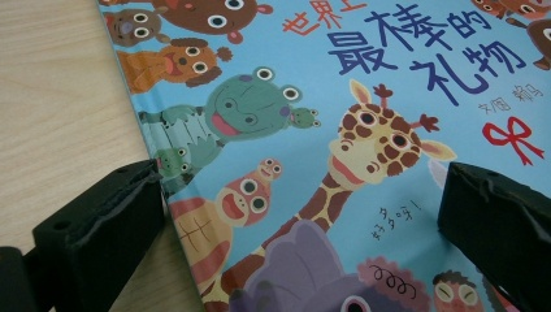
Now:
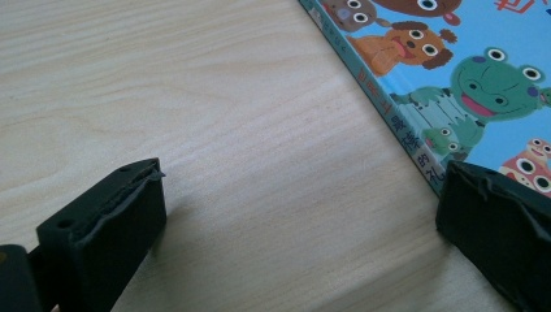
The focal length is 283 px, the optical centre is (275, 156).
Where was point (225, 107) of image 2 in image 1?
[64, 101]
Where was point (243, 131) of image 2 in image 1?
[78, 126]
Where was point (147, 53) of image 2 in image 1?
out of view
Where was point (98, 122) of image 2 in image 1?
out of view
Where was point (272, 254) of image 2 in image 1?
hidden
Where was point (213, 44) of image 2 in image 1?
[65, 39]
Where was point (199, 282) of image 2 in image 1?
out of view
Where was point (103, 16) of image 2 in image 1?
out of view
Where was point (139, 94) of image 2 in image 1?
out of view
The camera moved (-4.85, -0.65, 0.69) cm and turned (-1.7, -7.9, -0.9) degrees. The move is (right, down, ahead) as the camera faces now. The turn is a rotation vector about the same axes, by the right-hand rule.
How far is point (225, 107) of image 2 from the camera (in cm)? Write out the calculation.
Same point in image 1: (64, 101)
Lens distortion: small
Corrected for the turn = (64, 101) rotated by (1.7, 7.9, 0.9) degrees = (119, 95)
Shift in x = 119 − 225 = -106 px
Pixels from centre = 119 − 275 = -156 px
Depth = (focal length × move right − pixels from centre × move ahead) ÷ shift = (283 × (-4.85) − (-156) × 0.69) ÷ (-106) = (-1372.55 − (-107.64)) ÷ (-106) = -1264.91 ÷ (-106) = 11.9 cm
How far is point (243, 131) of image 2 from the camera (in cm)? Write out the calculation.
Same point in image 1: (78, 126)
Lens distortion: small
Corrected for the turn = (78, 126) rotated by (1.7, 7.9, 0.9) degrees = (131, 118)
Shift in x = 131 − 243 = -112 px
Pixels from centre = 131 − 275 = -144 px
Depth = (focal length × move right − pixels from centre × move ahead) ÷ shift = (283 × (-4.85) − (-144) × 0.69) ÷ (-112) = (-1372.55 − (-99.36)) ÷ (-112) = -1273.19 ÷ (-112) = 11.4 cm
